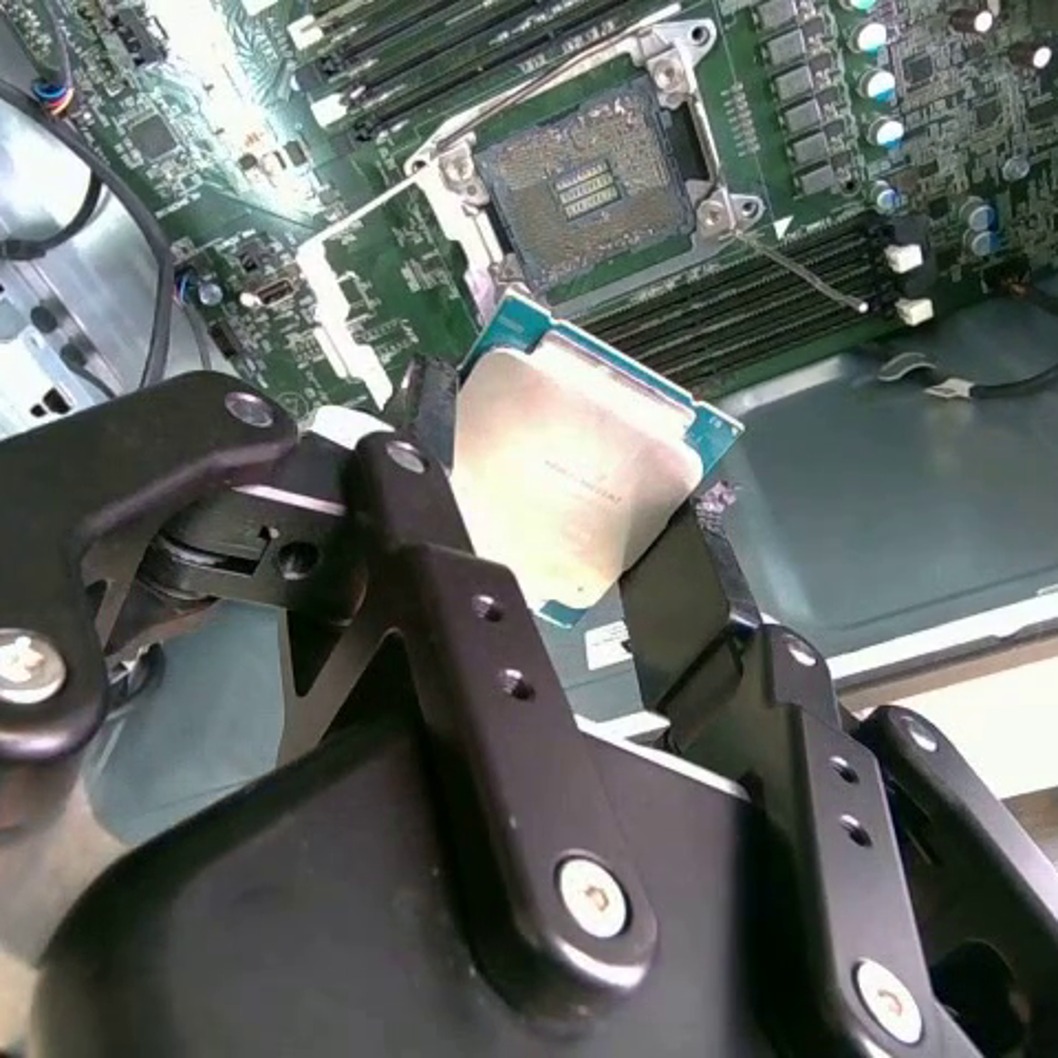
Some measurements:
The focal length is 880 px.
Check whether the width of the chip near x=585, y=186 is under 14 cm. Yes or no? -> Yes.
